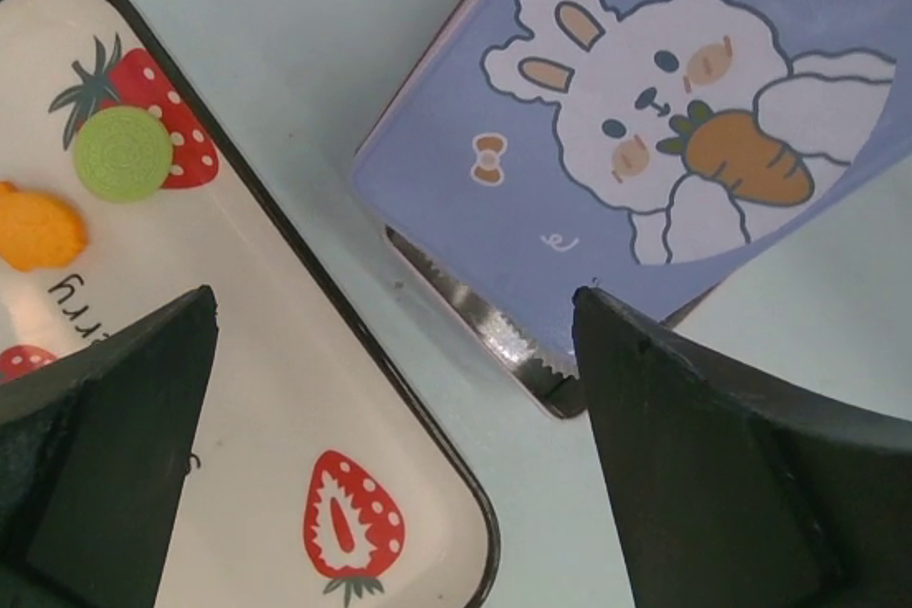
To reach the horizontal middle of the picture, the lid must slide left.
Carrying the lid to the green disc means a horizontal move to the left in the frame.
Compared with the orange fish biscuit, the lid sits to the right in the photo.
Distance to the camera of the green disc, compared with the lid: farther.
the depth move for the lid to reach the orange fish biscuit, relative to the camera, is farther
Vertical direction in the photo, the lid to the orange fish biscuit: down.
